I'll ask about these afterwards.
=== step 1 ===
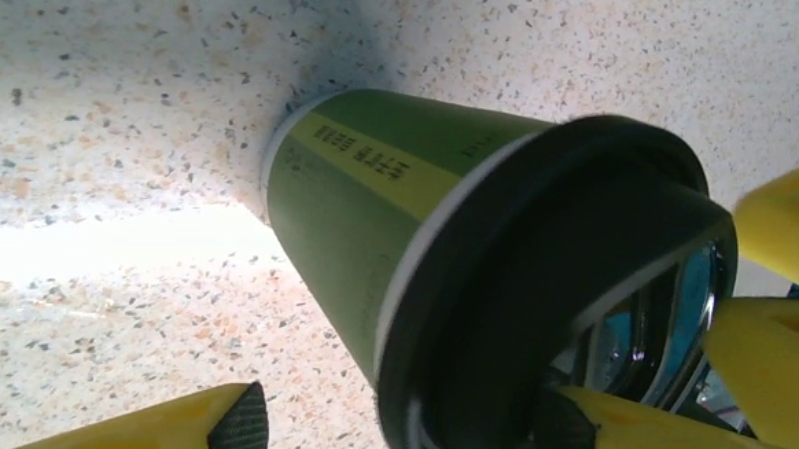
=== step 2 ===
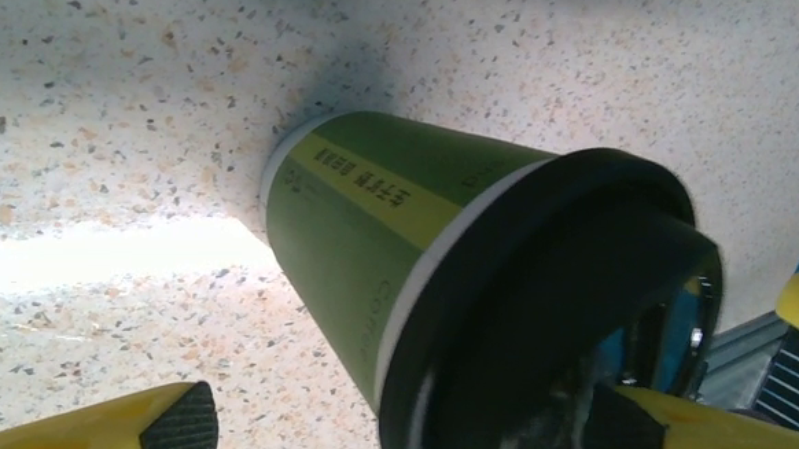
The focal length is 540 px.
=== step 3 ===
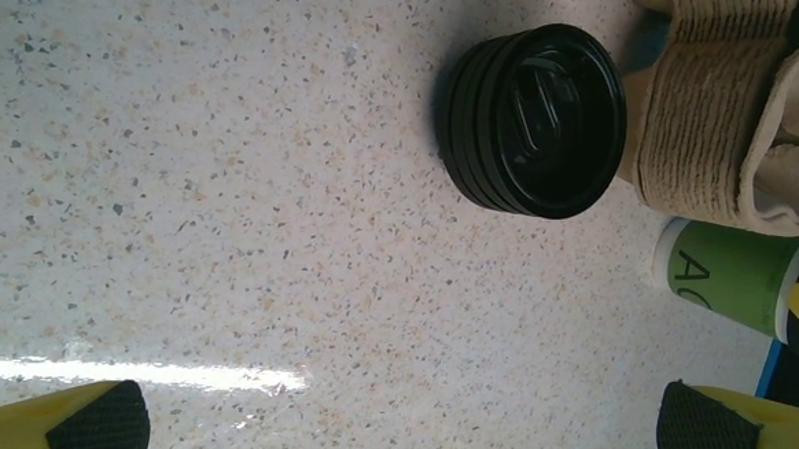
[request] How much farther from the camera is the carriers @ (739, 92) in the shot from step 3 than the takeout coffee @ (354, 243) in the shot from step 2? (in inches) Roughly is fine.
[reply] 6 in
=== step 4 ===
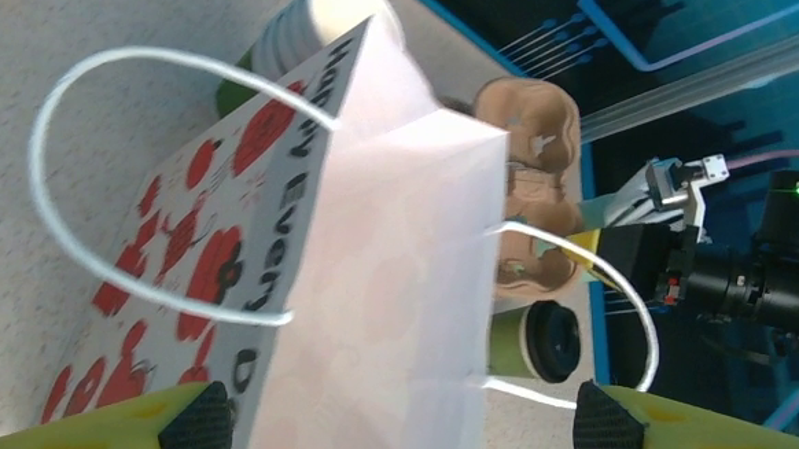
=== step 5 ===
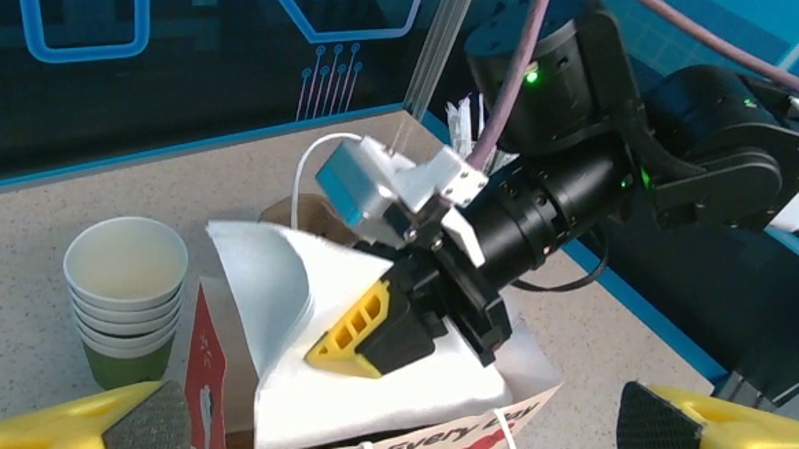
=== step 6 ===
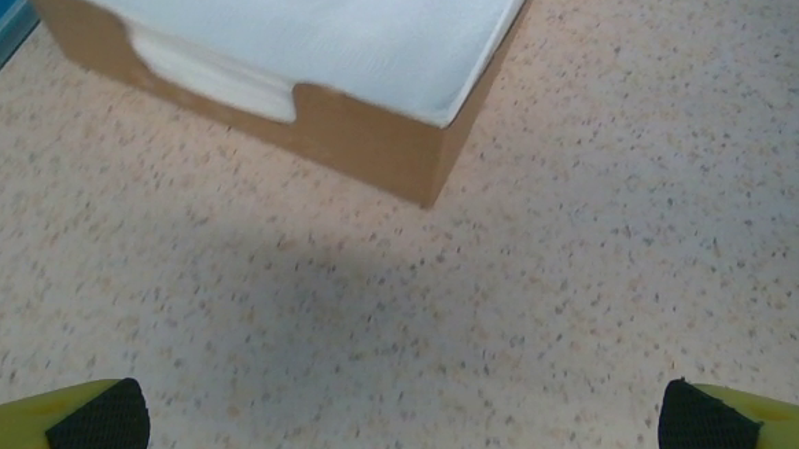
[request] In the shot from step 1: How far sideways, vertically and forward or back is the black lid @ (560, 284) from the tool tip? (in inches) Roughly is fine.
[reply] Right: 1 in / up: 1 in / forward: 0 in
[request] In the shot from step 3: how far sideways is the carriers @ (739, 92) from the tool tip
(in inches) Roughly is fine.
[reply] Right: 7 in
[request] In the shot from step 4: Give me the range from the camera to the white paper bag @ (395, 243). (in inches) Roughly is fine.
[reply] 13 in
